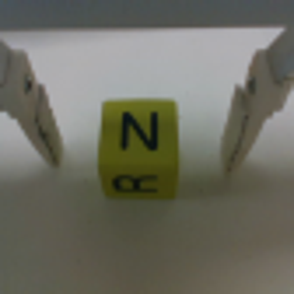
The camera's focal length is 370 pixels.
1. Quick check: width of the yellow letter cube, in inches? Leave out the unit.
1.3
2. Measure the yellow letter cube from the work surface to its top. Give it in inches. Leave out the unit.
1.3
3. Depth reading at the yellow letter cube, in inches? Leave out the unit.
6.0
